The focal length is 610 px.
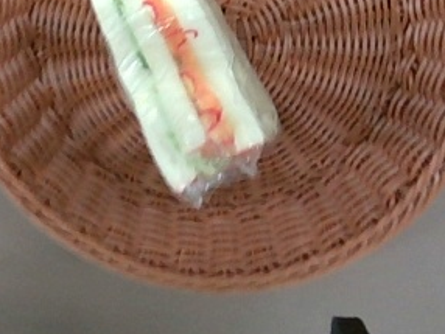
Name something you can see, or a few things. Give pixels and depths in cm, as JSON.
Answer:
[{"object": "whole basket", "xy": [385, 61], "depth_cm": 35.6}]

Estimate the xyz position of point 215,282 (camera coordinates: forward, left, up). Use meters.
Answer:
(0.368, 0.005, -0.069)

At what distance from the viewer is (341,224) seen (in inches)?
14.42

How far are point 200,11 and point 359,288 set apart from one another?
0.250m

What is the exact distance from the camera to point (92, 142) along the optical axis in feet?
1.242

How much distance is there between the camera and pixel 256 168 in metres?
0.382

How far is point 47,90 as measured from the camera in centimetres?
36.4

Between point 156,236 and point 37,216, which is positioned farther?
point 156,236

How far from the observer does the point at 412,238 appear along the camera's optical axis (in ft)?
1.374

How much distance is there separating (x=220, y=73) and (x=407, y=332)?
28.3 centimetres

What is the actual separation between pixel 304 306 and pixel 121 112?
0.195m

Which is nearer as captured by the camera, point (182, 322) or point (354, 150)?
point (354, 150)

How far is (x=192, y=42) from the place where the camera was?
268 millimetres

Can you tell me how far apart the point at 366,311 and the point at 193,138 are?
9.76 inches

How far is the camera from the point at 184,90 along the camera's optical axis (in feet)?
0.862

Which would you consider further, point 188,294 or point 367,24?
point 188,294

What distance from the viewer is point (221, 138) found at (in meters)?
0.257

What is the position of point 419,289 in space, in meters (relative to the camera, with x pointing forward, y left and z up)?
(0.436, -0.139, -0.086)
